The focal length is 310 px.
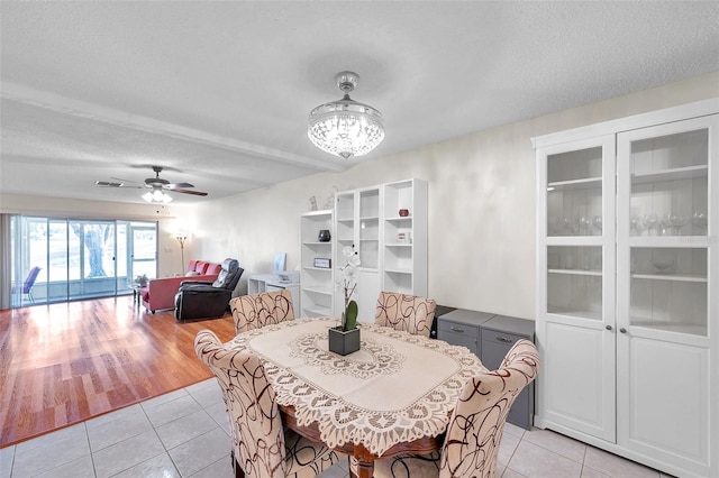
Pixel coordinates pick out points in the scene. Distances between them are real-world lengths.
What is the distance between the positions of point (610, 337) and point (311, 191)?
158 inches

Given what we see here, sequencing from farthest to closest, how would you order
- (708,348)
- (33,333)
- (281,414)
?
(33,333)
(708,348)
(281,414)

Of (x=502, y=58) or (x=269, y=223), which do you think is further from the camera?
(x=269, y=223)

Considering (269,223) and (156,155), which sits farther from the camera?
(269,223)

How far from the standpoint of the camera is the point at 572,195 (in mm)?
2311

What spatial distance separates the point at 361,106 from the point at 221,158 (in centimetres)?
276

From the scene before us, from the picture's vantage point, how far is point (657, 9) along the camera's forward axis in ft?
4.62

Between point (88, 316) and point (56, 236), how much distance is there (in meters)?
2.76

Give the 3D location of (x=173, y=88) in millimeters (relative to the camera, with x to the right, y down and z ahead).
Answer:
(-1282, -1042, 2121)

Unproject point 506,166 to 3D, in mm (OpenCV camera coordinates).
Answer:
(1346, -665, 2824)

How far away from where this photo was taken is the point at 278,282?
15.5ft

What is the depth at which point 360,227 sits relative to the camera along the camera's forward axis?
3.76 metres

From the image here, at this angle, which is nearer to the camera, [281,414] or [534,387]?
[281,414]

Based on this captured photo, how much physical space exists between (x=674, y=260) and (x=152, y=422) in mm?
3883

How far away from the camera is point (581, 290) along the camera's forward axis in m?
2.32

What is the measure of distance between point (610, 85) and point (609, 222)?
96 centimetres

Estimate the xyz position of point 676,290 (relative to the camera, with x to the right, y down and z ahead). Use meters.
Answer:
(2.04, 0.33, 1.98)

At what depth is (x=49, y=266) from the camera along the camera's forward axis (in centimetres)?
694

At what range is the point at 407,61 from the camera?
181cm

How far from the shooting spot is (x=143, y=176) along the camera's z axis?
15.7 ft

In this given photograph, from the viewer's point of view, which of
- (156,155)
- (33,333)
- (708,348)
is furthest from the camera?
(33,333)

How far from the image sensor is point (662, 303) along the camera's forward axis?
2.02 meters

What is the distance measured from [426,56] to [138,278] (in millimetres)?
7442
